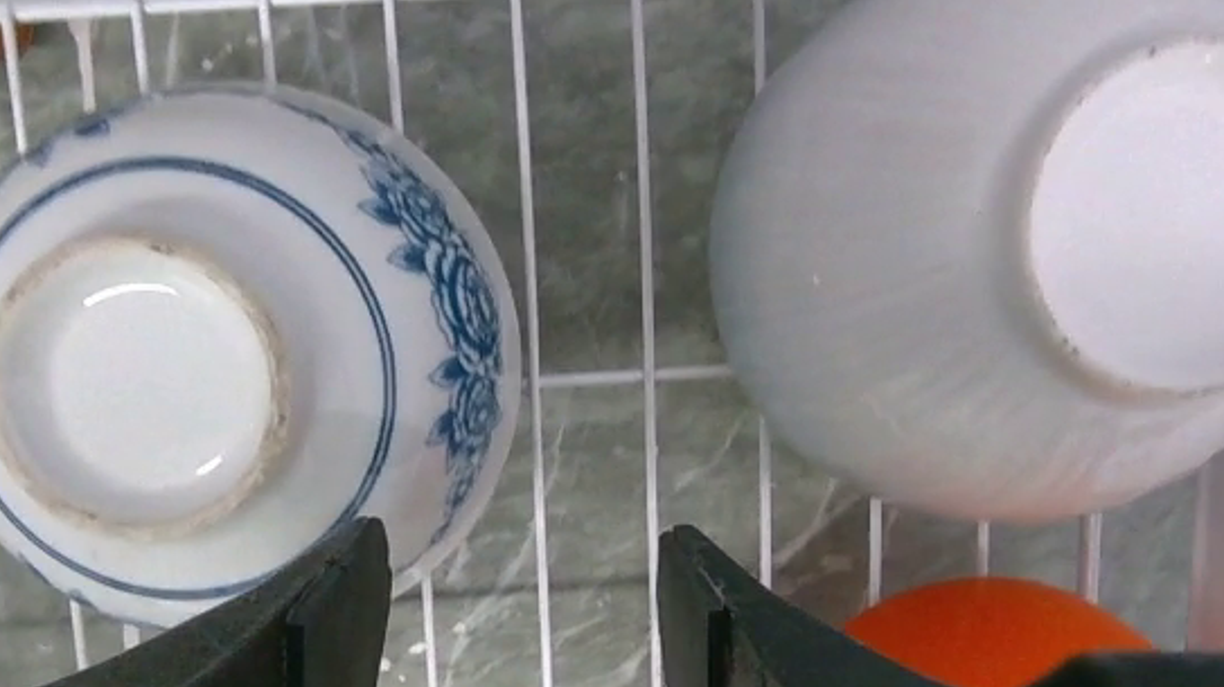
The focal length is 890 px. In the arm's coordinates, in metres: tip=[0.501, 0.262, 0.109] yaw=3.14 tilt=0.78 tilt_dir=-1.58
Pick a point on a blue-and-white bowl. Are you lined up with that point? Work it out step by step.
Blue-and-white bowl: at (226, 327)
Where the gripper would land if lowered vertically: (541, 459)
Offset right in the picture ≈ -0.050 m
Offset up in the picture ≈ 0.035 m
Picture right, in the arm's axes = (cos(yaw), sin(yaw)) = (cos(3.14), sin(3.14)) = (-1.000, 0.002)
Picture up, in the arm's axes = (-sin(yaw), cos(yaw)) = (-0.002, -1.000)
Move = offset right × picture right + offset up × picture up = -0.050 × (-1.000, 0.002) + 0.035 × (-0.002, -1.000) = (0.050, -0.035) m
Target = tip + move = (0.501, 0.262) + (0.050, -0.035) = (0.551, 0.227) m
Length of the move = √(0.050² + (-0.035)²) = 0.061 m
Lined up (within 0.02 m)? 0.061 ≥ 0.02, so no
